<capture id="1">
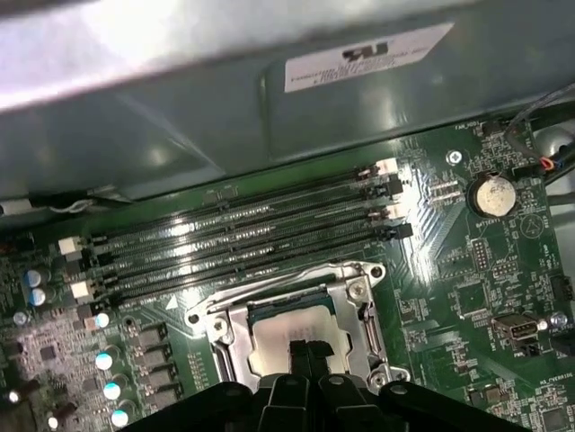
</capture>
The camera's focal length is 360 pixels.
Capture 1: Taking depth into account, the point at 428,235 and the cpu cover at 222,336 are 4.5 inches apart.
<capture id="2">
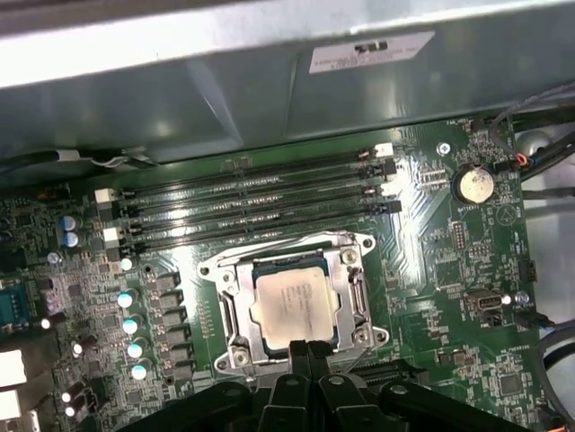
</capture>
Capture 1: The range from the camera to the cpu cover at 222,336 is 6.9 inches.
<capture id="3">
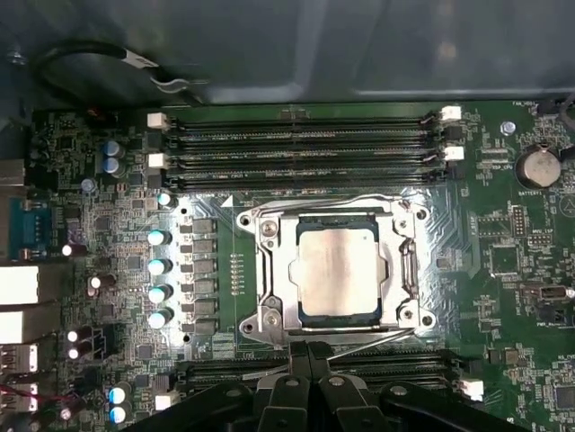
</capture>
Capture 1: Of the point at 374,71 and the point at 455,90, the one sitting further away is the point at 455,90.
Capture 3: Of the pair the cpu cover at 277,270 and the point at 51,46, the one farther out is the cpu cover at 277,270.
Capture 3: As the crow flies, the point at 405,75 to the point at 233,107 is 3.5 inches.
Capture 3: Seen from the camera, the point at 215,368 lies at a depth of 7.1 inches.
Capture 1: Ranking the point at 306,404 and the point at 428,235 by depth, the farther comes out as the point at 428,235.
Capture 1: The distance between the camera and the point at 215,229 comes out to 6.9 inches.
